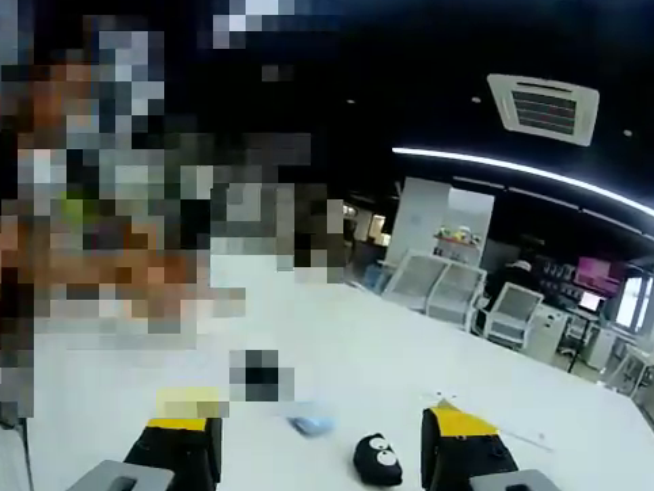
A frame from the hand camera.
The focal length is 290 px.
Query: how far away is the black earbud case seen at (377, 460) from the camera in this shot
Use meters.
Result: 0.231 meters
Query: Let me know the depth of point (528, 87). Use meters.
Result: 1.471 meters
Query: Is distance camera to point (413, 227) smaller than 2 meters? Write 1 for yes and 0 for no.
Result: 0
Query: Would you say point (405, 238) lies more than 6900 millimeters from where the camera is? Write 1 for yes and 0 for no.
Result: 0
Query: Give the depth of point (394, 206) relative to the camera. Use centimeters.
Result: 571.5 centimeters
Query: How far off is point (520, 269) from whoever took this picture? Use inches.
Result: 84.7 inches
